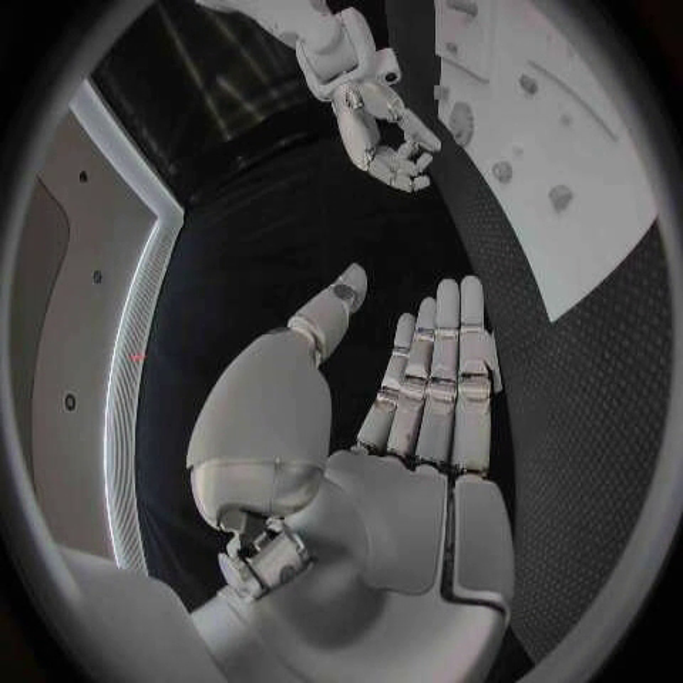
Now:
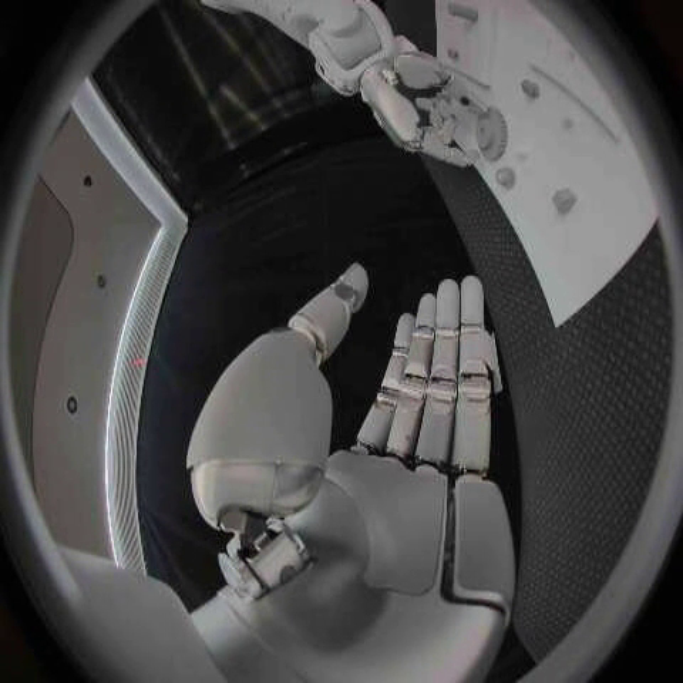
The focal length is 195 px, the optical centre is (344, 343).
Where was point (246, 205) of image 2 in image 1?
[244, 197]
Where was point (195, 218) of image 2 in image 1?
[192, 210]
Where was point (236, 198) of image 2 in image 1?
[234, 190]
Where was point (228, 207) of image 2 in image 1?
[225, 199]
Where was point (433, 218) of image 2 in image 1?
[431, 210]
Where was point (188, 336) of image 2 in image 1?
[186, 329]
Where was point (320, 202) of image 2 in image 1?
[318, 194]
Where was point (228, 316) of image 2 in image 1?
[226, 309]
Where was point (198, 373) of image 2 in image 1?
[196, 366]
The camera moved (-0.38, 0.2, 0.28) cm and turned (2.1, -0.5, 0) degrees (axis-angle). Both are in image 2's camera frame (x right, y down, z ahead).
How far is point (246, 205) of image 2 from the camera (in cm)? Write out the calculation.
In image 1: (244, 197)
Lens distortion: too large to triangulate
Depth ≈ 109.7 cm
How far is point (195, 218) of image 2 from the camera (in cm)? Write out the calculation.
In image 1: (192, 210)
Lens distortion: too large to triangulate
Depth ≈ 128.6 cm
